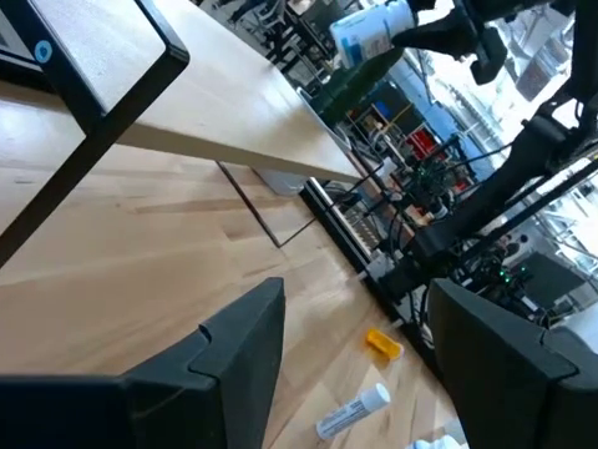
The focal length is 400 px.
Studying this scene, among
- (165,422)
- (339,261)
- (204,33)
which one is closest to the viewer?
(165,422)

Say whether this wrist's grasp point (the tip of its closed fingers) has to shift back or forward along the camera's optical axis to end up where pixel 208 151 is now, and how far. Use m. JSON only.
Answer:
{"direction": "forward", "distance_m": 0.090}

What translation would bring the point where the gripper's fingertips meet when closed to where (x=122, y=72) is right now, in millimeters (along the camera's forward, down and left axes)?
(56, -80, 87)

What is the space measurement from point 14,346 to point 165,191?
23.3 centimetres

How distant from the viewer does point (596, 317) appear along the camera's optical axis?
3.49 meters

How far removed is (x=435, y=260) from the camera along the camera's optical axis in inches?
27.59

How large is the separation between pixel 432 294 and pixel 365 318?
0.56 m

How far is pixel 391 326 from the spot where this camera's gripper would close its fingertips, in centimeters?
64.1

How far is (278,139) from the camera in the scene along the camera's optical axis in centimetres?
29.2

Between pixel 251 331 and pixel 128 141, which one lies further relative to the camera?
pixel 128 141

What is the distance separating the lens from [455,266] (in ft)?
2.32

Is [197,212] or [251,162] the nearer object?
[251,162]

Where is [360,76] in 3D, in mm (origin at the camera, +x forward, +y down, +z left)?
(639, -235, -99)

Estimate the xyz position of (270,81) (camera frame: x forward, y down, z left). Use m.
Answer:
(0.430, -0.150, 0.029)

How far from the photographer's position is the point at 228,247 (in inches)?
17.85

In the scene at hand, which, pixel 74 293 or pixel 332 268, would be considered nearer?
pixel 74 293

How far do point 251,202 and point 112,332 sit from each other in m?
0.34

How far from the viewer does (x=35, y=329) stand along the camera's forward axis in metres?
0.23

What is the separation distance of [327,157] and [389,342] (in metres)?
0.33

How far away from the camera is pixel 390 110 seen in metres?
3.27

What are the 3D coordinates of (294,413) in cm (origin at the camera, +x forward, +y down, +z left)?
(35.1, 16.5, 0.4)

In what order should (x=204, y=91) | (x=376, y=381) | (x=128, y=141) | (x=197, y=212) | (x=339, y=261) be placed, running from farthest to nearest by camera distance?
1. (x=339, y=261)
2. (x=376, y=381)
3. (x=197, y=212)
4. (x=204, y=91)
5. (x=128, y=141)

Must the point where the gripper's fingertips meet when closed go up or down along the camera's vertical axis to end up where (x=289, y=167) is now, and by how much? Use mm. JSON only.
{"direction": "up", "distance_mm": 61}

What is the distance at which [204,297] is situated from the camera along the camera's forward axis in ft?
1.20

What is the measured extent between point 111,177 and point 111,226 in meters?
0.06

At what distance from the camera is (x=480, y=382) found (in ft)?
0.25

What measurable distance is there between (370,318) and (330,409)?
10.62 inches
